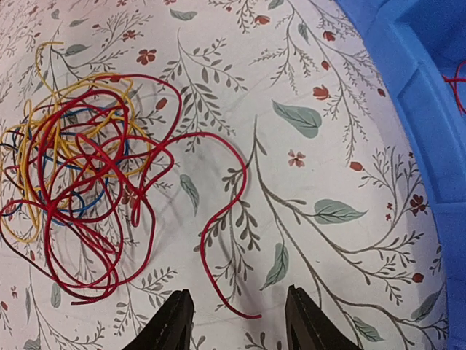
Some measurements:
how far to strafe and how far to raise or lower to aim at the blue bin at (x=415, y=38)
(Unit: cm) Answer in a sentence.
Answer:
Lining the jaws up with the blue bin at (x=415, y=38) requires a translation of 9.5 cm right and 11.2 cm up.
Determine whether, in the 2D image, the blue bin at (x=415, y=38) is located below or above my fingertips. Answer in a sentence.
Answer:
The blue bin at (x=415, y=38) appears above the fingertips in the 2D image.
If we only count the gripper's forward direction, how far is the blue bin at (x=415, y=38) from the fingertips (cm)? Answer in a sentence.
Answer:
The approach-axis offset between the TCP and the blue bin at (x=415, y=38) is 5.2 cm.
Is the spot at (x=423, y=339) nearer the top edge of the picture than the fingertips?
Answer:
No.
